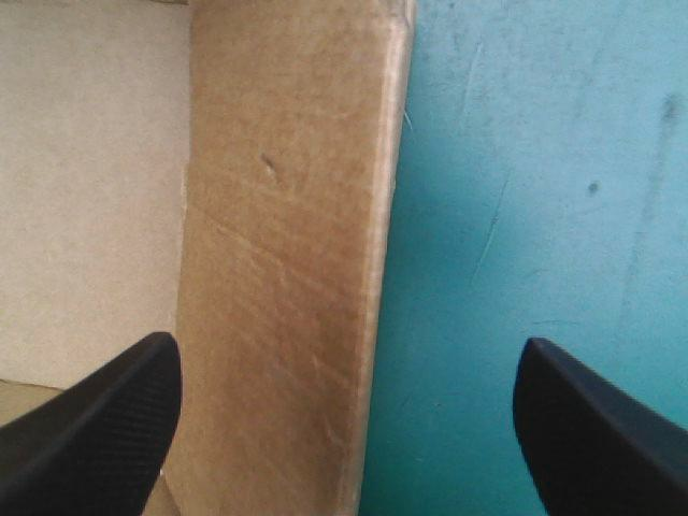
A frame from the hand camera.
> Find the depth of pixel (128, 155). Reply in plain English.
22.7 cm.
> What's the camera depth reading for pixel (555, 71)? Reply in plain English.
19.9 cm, roughly.
> i need the depth for pixel (153, 411)
Reply in plain English.
It's 10.6 cm away.
> Tell me how far into the scene pixel (26, 363) sits, measured from the camera. Reply in plain English.
The camera is 25.1 cm from pixel (26, 363).
> I need the actual distance from pixel (83, 294) to pixel (608, 89), not the on-screen one. Reply in plain English.
23.3 cm or so.
> From where this photo was taken, how far away is pixel (83, 294)? Reply in plain English.
Pixel (83, 294) sits about 24.0 cm away.
> Pixel (608, 89): less than 50 cm from camera? Yes or no?
yes
> Quick one: depth of pixel (30, 463)? Reply in plain English.
Pixel (30, 463) sits about 6.9 cm away.
